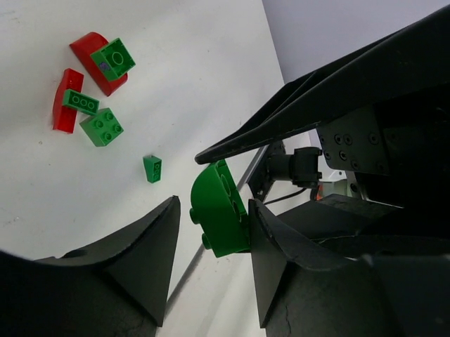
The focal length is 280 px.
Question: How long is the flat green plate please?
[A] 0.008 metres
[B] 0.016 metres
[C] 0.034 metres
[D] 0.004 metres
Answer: C

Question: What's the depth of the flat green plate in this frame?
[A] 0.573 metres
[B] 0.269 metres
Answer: B

